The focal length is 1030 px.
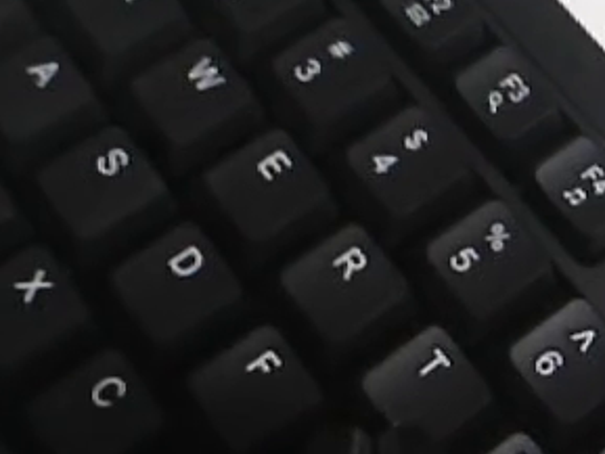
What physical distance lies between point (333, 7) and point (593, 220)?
0.053 metres

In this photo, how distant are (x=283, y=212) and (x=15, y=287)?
3.9 centimetres

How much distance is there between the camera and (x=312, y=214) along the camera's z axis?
0.493 feet

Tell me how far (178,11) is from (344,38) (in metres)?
0.026

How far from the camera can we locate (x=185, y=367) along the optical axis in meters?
0.143

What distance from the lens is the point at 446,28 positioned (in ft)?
0.525

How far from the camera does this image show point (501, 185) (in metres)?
0.153

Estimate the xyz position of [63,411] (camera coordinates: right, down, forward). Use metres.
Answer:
(-0.032, 0.025, 0.141)

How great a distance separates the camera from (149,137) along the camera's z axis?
0.156 m

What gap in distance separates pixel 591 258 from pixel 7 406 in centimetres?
8.5

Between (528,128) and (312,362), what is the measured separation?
0.048 metres

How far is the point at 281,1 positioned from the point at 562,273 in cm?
6.0

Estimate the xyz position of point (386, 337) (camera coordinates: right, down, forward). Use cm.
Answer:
(1.2, 1.6, 14.5)

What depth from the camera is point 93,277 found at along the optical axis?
14.9 cm

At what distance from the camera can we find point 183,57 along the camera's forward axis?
0.159 m

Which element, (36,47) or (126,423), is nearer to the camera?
(126,423)

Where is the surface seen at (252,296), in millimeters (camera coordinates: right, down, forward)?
(-7, 10, 148)

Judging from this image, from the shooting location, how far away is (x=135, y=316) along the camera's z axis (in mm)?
145

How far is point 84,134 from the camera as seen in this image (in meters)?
0.156

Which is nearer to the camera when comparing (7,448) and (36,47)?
(7,448)
